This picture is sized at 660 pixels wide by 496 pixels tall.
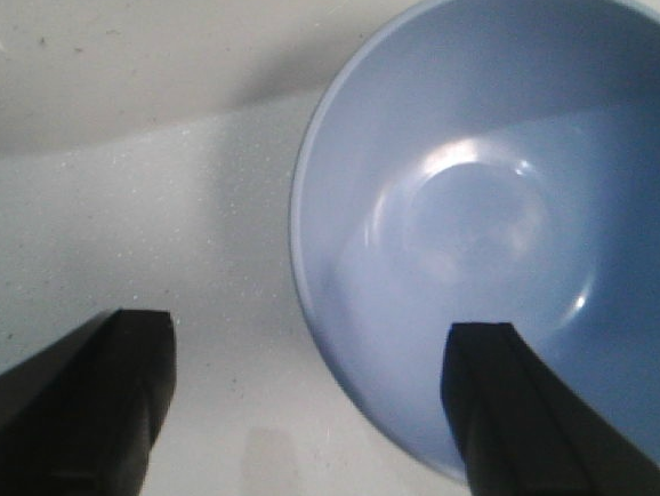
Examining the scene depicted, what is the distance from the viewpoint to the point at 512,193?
0.209m

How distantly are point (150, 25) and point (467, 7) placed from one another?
0.383 feet

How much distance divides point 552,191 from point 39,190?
18.4cm

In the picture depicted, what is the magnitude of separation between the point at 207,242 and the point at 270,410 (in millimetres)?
63

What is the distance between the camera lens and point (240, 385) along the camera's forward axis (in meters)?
0.197

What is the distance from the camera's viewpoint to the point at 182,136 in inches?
7.98

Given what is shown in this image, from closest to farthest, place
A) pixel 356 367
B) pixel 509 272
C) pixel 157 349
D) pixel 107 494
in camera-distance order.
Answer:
pixel 107 494 → pixel 157 349 → pixel 356 367 → pixel 509 272

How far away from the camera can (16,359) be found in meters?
0.192

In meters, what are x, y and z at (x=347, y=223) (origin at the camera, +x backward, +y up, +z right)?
(-0.191, 0.008, 0.006)

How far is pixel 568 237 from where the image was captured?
0.204 metres

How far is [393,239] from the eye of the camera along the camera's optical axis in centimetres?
20.4

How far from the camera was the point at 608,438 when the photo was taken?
0.079 meters

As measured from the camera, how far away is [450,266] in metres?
0.205

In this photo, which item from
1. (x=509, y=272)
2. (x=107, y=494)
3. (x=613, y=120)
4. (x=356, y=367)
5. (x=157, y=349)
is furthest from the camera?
(x=509, y=272)

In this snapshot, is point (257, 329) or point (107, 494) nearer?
point (107, 494)

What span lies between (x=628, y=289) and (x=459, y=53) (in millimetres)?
95

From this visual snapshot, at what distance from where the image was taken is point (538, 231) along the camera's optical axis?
0.208 meters

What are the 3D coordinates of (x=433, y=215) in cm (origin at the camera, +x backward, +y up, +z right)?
(-20.6, 1.2, 3.8)

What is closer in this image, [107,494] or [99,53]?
[107,494]

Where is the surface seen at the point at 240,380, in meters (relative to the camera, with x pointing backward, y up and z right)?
(-0.197, -0.046, -0.031)

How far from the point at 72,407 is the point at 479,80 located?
0.156 metres
